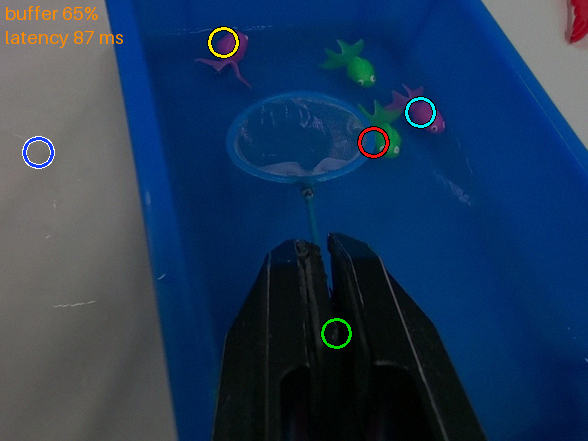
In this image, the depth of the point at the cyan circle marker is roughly 8.5 inches.
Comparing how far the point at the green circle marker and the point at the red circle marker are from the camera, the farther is the point at the red circle marker.
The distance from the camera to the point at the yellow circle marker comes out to 8.1 inches.
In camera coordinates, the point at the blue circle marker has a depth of 7.4 inches.
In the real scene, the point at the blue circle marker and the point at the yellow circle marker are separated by 4.6 inches, point to point.
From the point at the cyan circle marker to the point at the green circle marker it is 7.4 inches.
